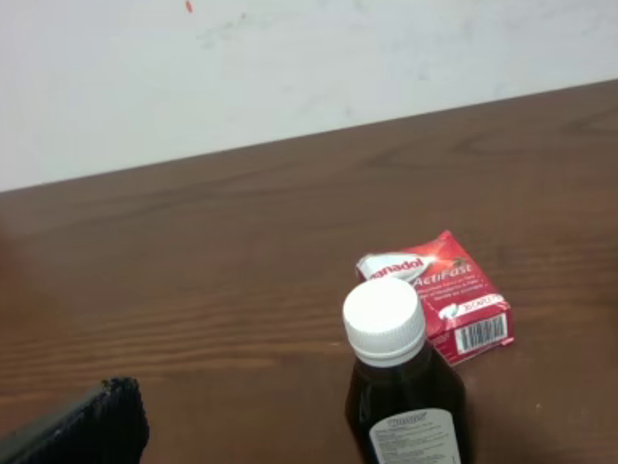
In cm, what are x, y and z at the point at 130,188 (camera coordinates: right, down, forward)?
(-20.2, -5.1, 63.2)

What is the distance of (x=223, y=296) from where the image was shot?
16.37 inches

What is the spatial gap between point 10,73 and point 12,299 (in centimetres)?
28.5

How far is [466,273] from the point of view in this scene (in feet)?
1.007

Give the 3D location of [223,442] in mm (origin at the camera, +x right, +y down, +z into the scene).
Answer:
(-46, 117, 302)

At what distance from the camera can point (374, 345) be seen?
191 mm

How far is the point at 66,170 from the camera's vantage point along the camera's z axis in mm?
700

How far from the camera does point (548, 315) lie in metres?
0.306

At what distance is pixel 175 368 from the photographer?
363 mm

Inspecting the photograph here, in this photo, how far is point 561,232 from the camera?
36.4cm

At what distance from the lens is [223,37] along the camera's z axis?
0.572 meters

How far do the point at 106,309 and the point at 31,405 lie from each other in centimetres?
9.0

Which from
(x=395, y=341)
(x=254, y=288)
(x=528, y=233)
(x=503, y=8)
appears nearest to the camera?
(x=395, y=341)

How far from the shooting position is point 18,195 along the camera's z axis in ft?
2.323

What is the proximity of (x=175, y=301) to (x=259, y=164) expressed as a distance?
0.219 m

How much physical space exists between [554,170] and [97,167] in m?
0.544

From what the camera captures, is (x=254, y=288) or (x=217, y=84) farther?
(x=217, y=84)

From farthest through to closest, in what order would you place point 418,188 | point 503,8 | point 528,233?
point 503,8, point 418,188, point 528,233

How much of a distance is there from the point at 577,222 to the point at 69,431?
37.2 cm

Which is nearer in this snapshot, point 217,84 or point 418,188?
point 418,188

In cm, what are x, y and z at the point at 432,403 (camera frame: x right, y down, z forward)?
(5.0, 7.0, 20.8)

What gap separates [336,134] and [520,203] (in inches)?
10.51

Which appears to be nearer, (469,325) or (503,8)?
(469,325)
